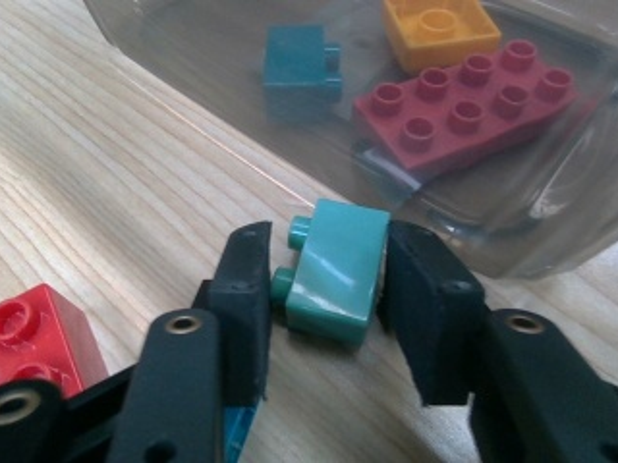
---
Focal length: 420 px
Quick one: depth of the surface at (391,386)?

Around 100 mm.

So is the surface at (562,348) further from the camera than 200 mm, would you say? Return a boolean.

False

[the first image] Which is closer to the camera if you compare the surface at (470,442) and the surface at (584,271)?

The surface at (470,442).

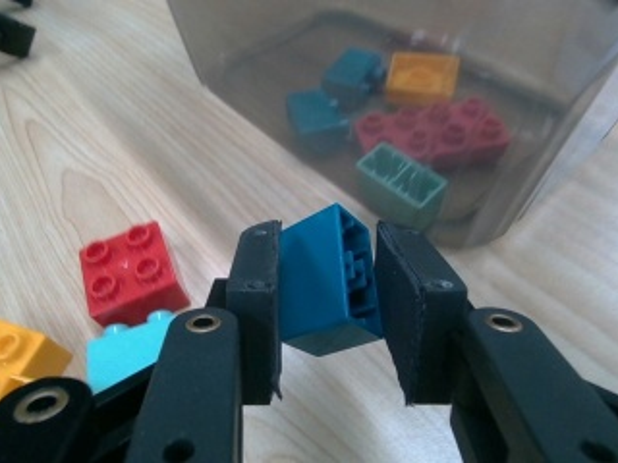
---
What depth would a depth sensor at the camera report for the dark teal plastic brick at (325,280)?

Around 95 mm.

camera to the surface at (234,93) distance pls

Around 217 mm.

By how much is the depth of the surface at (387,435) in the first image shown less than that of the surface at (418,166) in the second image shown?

51 mm.

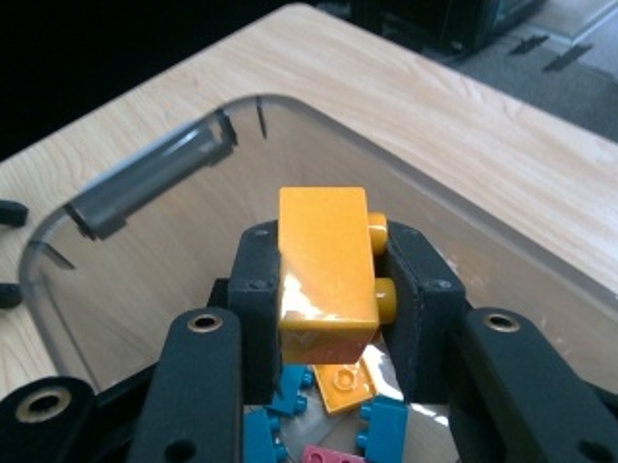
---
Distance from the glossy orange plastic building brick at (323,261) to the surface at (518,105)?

Around 381 mm.

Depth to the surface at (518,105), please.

Around 398 mm.

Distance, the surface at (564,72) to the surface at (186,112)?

Around 1410 mm.

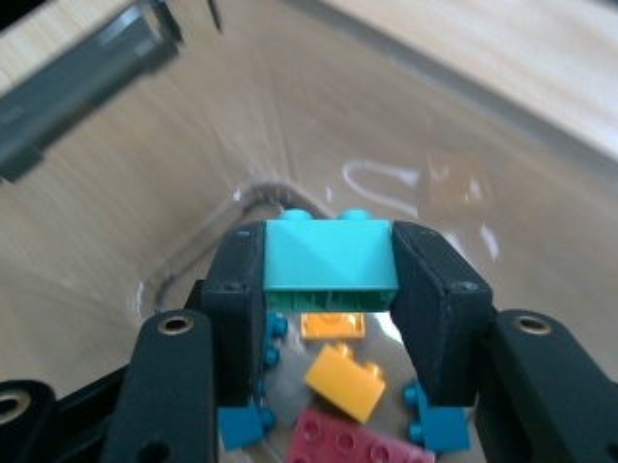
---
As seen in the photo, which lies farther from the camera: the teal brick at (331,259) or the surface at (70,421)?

The teal brick at (331,259).

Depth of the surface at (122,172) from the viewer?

Around 288 mm.

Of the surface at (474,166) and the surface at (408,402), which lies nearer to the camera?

The surface at (408,402).

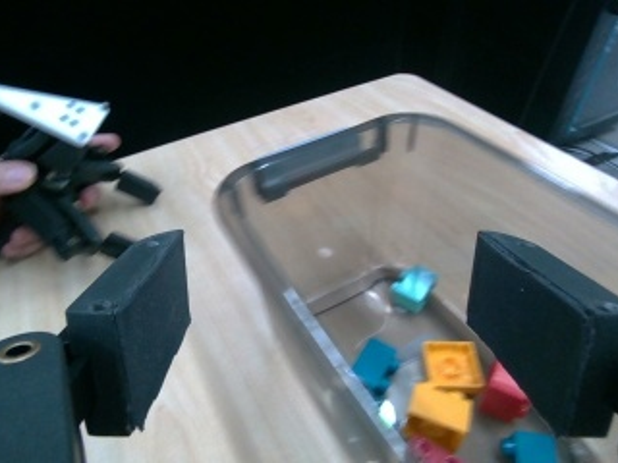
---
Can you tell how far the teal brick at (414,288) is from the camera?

Around 313 mm.

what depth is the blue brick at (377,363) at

Around 268 mm.

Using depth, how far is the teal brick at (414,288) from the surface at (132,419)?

Around 266 mm.

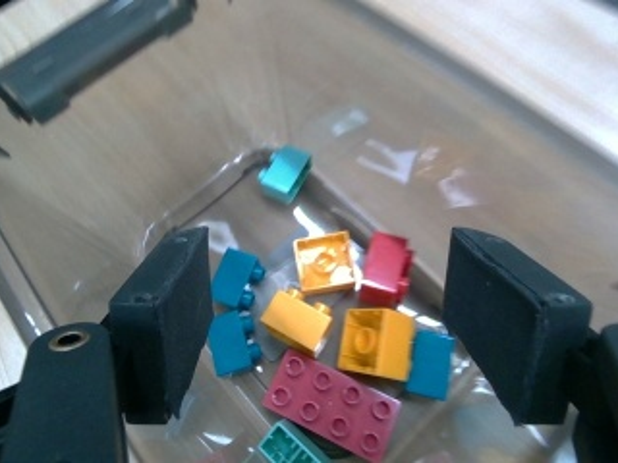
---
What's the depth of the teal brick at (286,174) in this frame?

Around 261 mm.

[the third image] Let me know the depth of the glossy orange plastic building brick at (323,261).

Around 93 mm.

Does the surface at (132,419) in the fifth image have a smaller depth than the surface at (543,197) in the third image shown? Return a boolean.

True

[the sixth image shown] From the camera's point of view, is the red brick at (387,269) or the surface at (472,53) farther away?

The surface at (472,53).

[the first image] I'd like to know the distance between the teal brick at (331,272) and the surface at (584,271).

Around 73 mm.

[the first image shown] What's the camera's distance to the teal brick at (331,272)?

Around 93 mm.

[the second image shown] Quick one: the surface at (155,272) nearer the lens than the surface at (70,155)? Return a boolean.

True

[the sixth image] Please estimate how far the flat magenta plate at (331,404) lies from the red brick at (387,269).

Around 74 mm.

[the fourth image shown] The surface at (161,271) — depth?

Around 253 mm.

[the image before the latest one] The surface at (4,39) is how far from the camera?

Around 766 mm.

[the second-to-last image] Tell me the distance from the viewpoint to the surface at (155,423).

Around 266 mm.

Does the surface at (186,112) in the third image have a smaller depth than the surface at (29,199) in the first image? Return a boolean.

False

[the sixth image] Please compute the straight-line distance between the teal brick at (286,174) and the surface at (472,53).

Around 177 mm.

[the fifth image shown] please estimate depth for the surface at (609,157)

Around 1542 mm.

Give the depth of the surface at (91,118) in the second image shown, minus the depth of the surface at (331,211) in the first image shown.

144 mm.

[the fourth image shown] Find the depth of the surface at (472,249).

Around 241 mm.

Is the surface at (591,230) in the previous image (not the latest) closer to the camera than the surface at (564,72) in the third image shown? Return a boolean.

True

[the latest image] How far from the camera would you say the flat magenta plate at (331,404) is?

Around 211 mm.

